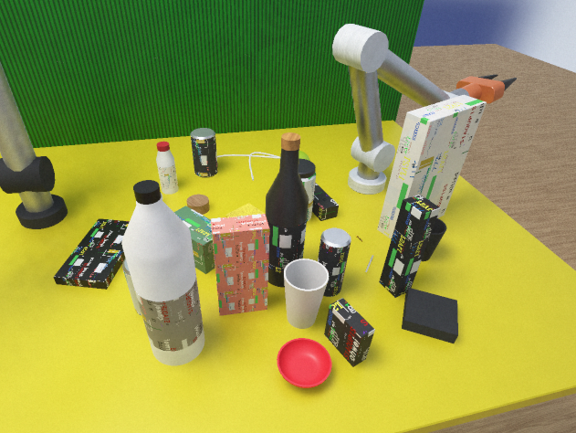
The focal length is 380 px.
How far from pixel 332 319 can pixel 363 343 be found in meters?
0.063

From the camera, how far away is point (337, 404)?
0.569 metres

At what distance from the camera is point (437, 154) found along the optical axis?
800 mm

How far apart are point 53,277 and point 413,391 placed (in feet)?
2.212

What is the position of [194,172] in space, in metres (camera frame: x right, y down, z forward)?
(-0.263, -0.124, 1.078)

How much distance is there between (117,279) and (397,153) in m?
0.619

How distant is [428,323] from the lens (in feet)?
2.203

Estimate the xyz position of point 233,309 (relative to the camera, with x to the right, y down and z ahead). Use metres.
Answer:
(-0.099, 0.168, 0.685)

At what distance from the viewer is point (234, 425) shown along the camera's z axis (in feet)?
1.752

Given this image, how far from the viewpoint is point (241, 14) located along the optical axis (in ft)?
3.660

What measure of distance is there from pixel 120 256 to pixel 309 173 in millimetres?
434

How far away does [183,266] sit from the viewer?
1.641ft

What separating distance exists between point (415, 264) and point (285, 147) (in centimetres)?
32.8

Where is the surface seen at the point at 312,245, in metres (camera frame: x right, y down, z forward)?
(0.055, 0.065, 0.863)

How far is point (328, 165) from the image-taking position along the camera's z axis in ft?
3.812

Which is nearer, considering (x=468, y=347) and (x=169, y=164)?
(x=468, y=347)

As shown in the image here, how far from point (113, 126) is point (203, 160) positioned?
377 mm

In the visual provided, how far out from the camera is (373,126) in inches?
36.45

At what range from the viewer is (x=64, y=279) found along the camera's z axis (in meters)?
0.714
